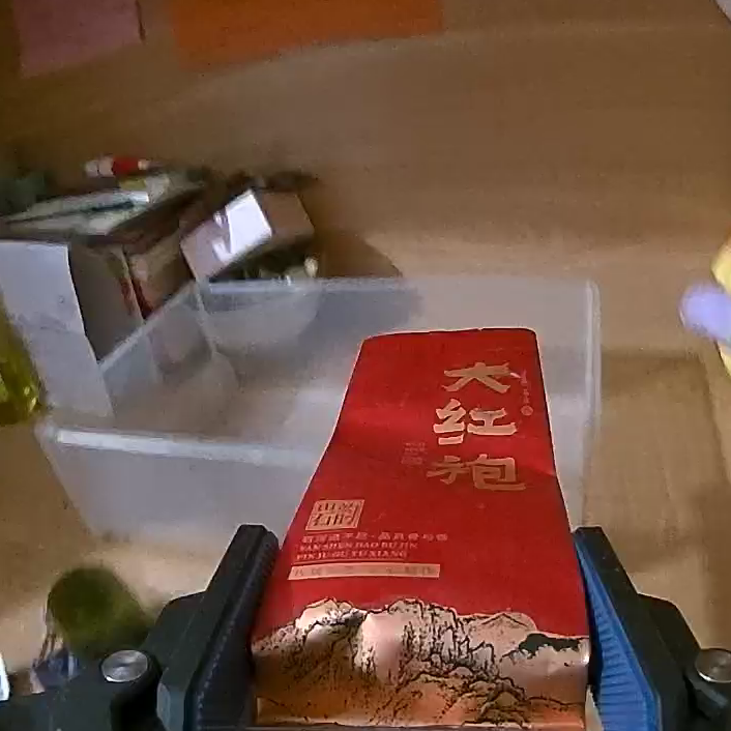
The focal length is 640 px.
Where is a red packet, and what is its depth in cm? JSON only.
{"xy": [425, 592], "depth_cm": 9.2}
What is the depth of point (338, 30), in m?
0.392
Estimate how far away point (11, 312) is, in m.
0.412
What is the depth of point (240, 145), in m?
0.456
